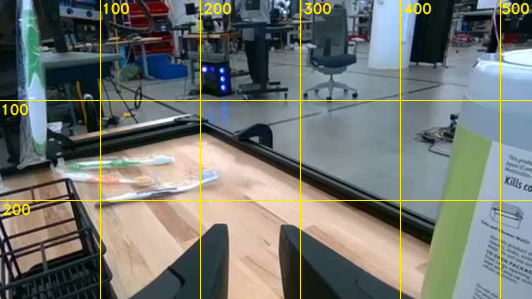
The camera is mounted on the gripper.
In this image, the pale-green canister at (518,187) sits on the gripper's right.
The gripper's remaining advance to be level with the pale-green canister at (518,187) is 4.3 cm.
